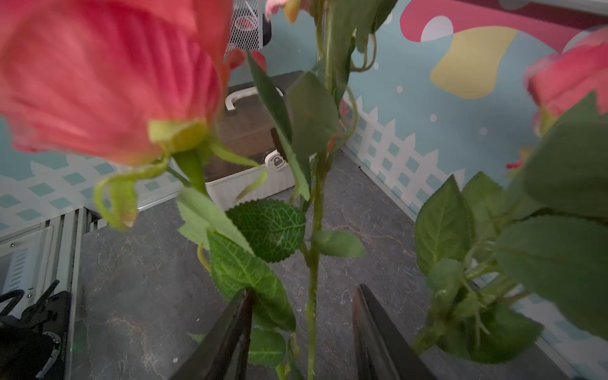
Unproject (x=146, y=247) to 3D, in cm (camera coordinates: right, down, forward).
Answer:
(-35.1, 13.5, 48.8)

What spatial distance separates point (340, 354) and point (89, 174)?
667 mm

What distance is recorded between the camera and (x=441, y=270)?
123mm

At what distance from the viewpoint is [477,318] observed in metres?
0.100

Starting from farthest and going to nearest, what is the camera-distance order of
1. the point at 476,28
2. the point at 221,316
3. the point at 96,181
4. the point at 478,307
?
the point at 96,181
the point at 476,28
the point at 478,307
the point at 221,316

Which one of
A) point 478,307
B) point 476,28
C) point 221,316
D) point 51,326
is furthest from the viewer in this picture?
point 51,326

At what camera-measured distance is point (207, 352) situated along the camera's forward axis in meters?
0.061

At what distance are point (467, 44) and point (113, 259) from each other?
2.603 ft

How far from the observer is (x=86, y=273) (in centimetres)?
45.2

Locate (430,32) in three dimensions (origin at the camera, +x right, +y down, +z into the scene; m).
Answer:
(0.243, -0.260, 0.391)

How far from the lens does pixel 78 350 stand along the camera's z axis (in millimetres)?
373

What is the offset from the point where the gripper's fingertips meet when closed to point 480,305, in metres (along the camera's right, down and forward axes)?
(0.086, 0.003, 0.006)

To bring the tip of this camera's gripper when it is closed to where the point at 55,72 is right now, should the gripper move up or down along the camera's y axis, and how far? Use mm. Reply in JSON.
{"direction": "up", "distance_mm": 73}

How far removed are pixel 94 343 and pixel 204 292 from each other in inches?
7.54

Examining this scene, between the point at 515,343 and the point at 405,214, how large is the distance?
0.486 meters

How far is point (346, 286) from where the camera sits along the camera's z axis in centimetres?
43.9

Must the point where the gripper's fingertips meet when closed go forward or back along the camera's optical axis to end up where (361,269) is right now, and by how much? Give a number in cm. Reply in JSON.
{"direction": "forward", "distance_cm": 36.3}

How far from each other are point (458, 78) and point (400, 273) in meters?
0.367

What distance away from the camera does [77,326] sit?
1.293 feet

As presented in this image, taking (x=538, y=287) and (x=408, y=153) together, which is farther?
(x=408, y=153)

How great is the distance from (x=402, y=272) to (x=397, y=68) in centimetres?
41.7

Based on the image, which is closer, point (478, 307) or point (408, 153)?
point (478, 307)

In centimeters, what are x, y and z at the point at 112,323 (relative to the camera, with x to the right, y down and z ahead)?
(-35.0, 24.4, 39.8)

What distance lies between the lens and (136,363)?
1.191ft

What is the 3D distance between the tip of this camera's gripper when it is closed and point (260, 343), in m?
0.045

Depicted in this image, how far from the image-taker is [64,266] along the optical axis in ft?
1.503

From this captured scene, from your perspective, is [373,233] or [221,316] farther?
[373,233]
